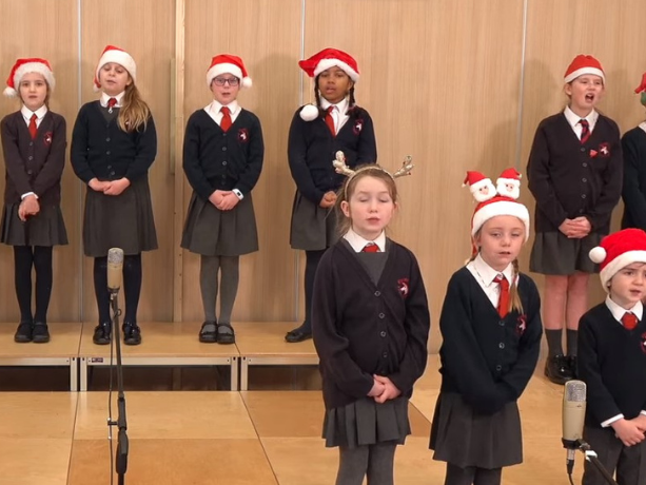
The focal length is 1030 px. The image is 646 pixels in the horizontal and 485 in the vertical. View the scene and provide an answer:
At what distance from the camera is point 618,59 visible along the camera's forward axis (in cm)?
568

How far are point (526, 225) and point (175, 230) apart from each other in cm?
259

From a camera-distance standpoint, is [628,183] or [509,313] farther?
[628,183]

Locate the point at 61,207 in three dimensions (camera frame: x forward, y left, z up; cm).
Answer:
(543, 140, 19)

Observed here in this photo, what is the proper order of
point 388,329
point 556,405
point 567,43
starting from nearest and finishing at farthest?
point 388,329 → point 556,405 → point 567,43

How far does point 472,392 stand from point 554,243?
6.50 ft

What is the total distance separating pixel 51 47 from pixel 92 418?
2060 millimetres

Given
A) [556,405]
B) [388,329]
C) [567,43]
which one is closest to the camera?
[388,329]

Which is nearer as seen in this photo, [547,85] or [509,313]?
[509,313]

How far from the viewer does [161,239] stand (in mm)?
5535

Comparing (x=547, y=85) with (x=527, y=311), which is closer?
(x=527, y=311)

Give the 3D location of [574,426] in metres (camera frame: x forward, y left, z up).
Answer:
(2.42, -0.58, -0.43)

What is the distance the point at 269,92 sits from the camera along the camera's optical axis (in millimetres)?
5507

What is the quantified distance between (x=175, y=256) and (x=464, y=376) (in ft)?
8.53

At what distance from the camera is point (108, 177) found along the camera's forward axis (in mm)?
4856

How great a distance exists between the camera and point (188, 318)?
556 cm

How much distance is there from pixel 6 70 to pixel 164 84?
0.82m

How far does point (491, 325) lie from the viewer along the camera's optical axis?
3.29 metres

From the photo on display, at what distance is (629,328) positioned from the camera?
11.1 feet

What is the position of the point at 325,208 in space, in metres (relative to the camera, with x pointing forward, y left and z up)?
(4.97, -0.01, 0.16)

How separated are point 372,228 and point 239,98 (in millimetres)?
2422

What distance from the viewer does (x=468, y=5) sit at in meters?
5.58

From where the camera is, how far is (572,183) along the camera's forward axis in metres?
5.00
